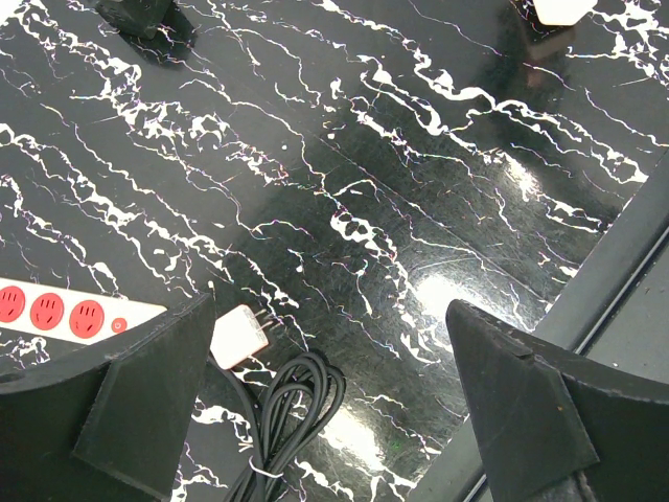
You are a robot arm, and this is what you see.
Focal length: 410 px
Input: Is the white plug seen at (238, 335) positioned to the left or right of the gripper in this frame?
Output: left
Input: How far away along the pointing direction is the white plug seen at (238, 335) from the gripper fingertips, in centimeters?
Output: approx. 9.5 cm
